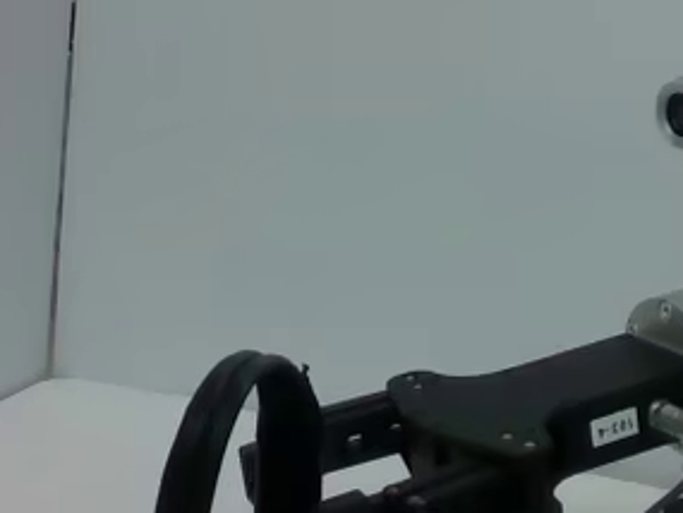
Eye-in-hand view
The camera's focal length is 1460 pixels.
### Guess how far the spot at pixel x=125, y=94 is from the lens. Measure in inches. No need to be exact.
The spot at pixel x=125, y=94 sits about 34 inches away.

### Let me check the distance from the spot at pixel x=128, y=343 to the spot at pixel x=295, y=154. Measure in inches. No need to be exact.
The distance is about 6 inches.

### Depth to the spot at pixel x=128, y=343, please. Measure in inches. No need to be exact.
The depth is 35 inches.

### From where this photo was taken, how far away is the spot at pixel x=478, y=116? Measure in inches. No need to be exact.
I'd say 32 inches.

